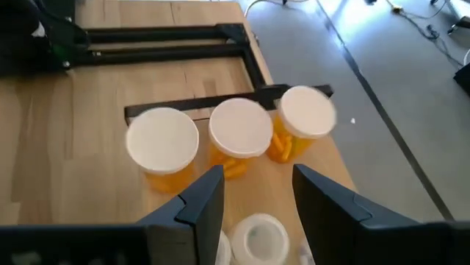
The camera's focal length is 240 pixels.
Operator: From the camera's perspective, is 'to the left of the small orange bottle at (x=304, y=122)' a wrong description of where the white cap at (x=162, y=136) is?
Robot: no
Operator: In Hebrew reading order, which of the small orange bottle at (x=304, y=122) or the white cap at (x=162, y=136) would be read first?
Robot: the small orange bottle
